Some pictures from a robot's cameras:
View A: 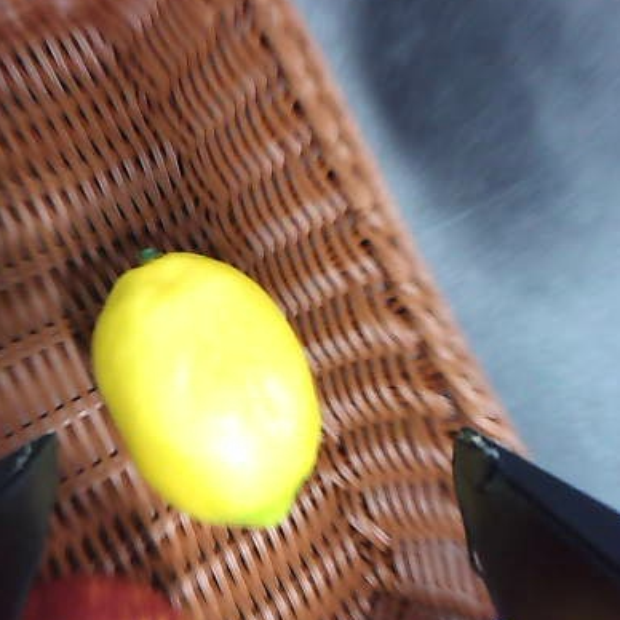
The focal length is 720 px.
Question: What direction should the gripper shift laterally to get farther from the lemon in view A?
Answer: Right

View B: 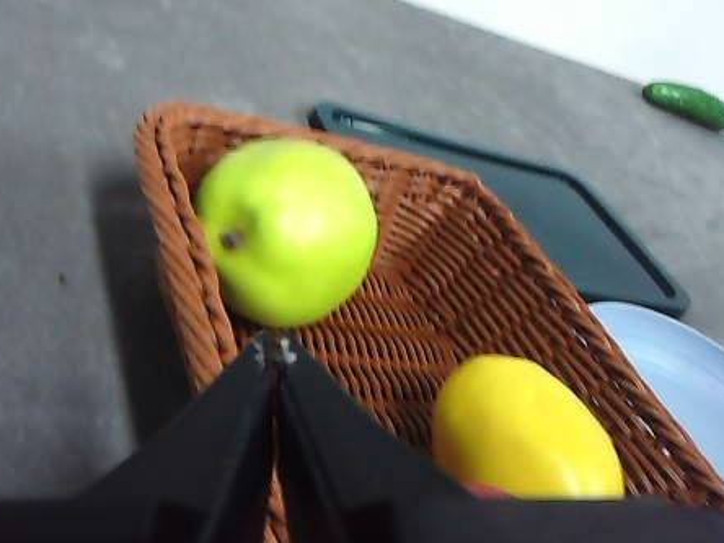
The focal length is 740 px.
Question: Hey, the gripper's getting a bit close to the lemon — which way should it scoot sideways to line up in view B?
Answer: Right

